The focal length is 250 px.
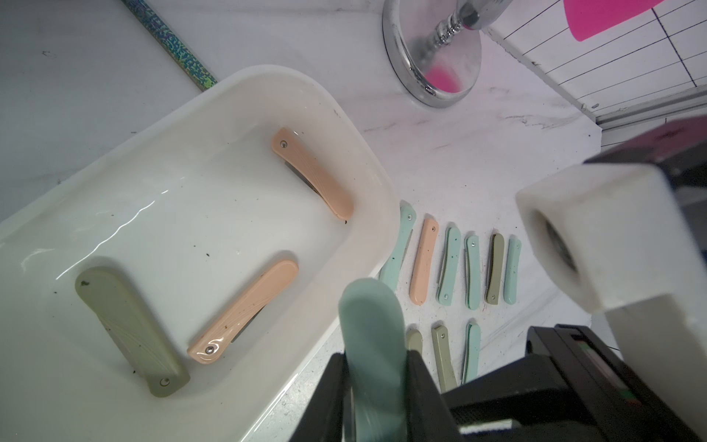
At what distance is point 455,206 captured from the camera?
0.349 meters

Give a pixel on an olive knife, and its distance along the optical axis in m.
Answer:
(126,329), 0.167 m

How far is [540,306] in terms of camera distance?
1.517ft

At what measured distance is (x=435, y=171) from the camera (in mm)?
329

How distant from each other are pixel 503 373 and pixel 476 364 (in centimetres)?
30.7

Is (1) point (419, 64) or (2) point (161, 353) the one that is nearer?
(2) point (161, 353)

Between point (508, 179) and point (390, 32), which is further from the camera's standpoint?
point (508, 179)

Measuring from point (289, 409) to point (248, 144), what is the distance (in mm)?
232

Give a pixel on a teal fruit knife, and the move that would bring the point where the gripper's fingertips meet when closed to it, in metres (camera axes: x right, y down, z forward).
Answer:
(373,329), offset (0.003, -0.018, -0.015)

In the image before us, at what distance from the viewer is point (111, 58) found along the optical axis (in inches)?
6.80

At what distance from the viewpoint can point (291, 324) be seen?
0.222m

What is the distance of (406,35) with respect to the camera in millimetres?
280

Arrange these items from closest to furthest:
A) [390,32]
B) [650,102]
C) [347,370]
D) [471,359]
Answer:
1. [347,370]
2. [390,32]
3. [471,359]
4. [650,102]

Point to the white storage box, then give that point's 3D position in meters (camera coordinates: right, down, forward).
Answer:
(382, 183), at (0.016, -0.030, 0.211)

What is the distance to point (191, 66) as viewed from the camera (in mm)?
192

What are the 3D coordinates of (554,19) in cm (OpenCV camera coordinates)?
(29.8, -29.8, 38.9)

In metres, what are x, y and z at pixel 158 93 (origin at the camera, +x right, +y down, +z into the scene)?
(-0.154, -0.090, 0.186)

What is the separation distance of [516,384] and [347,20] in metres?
0.320

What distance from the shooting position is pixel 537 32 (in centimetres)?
41.3

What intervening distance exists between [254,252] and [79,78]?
15.7 centimetres
